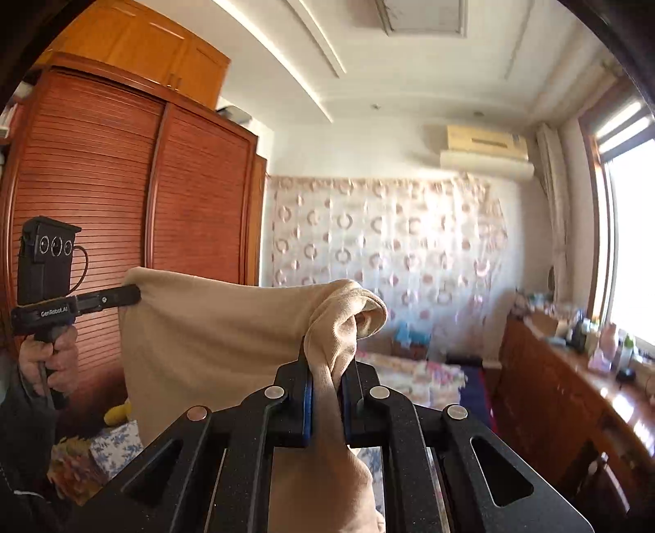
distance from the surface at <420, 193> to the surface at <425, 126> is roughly 0.69 meters
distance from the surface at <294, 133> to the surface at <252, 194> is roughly 1.31 meters
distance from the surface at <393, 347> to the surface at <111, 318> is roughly 1.95 meters
